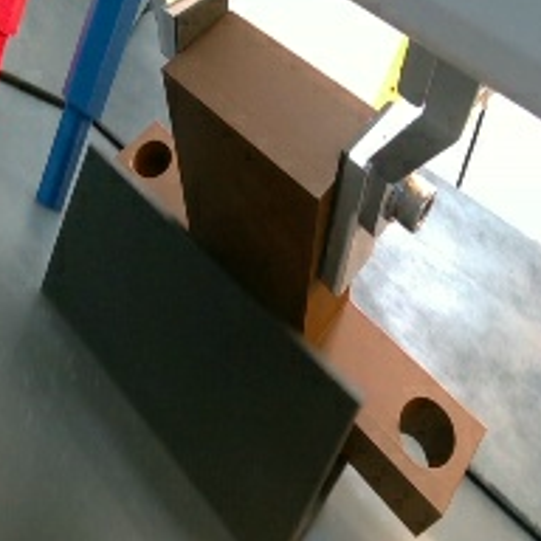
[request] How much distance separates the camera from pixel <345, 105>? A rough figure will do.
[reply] 5 in
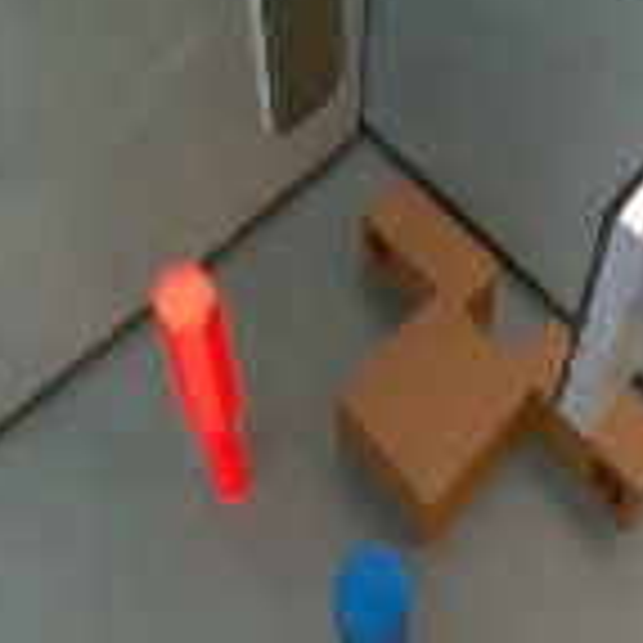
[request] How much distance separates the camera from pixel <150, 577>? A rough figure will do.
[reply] 12 in
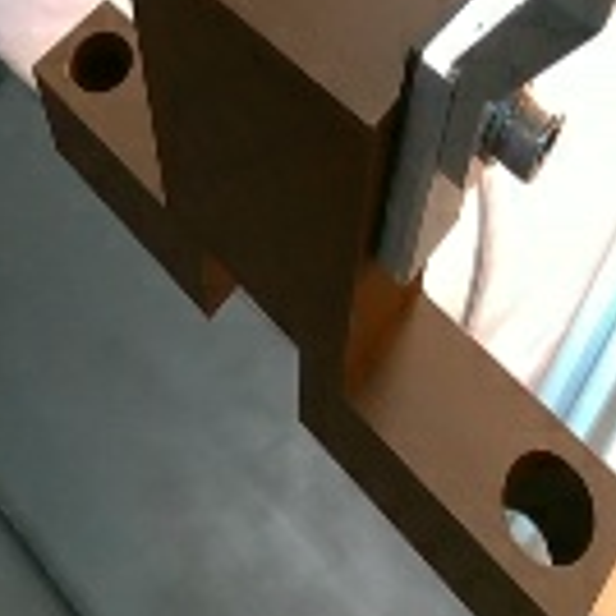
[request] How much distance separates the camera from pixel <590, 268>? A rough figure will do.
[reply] 20 in
